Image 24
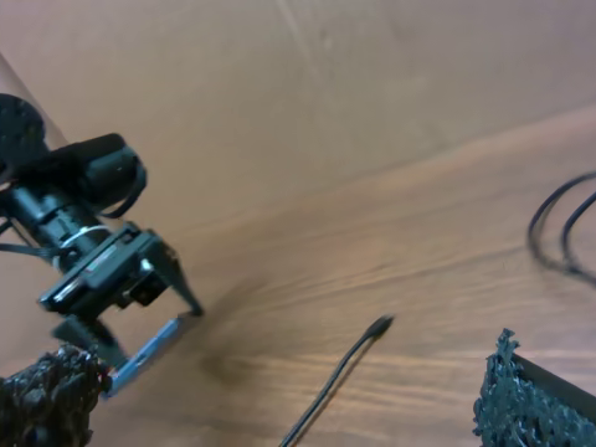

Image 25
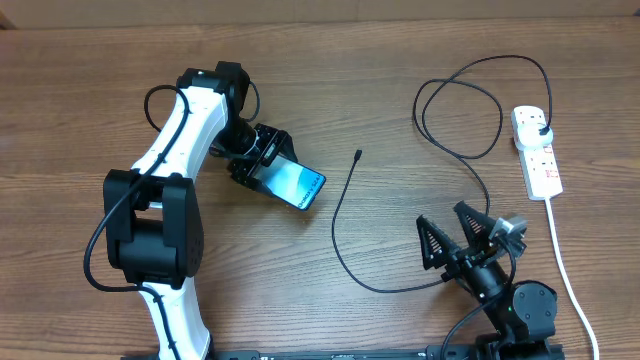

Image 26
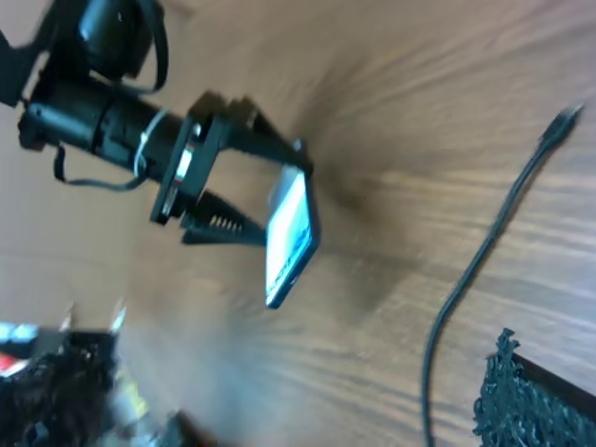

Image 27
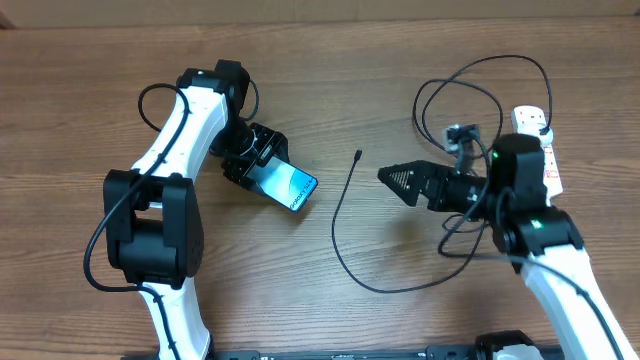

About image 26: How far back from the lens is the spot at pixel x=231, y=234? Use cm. 33.6 cm.
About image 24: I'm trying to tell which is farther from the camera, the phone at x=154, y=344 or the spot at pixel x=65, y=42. The spot at pixel x=65, y=42.
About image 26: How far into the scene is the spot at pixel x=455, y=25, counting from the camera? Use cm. 33.2 cm.
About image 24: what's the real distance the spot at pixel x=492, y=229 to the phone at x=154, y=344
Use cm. 32.5 cm.
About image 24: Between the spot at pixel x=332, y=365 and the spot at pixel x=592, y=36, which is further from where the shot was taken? The spot at pixel x=592, y=36.
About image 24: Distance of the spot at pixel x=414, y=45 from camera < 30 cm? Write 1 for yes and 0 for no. 0
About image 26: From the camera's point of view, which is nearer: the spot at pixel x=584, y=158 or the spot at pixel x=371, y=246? The spot at pixel x=584, y=158.
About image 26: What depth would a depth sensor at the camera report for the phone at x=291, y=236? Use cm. 28.6 cm.
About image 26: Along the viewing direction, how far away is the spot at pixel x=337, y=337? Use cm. 37.3 cm.
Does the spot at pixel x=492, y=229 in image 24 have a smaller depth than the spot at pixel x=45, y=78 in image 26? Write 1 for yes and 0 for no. 0
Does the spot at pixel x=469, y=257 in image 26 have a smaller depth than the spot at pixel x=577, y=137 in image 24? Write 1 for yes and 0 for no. 1
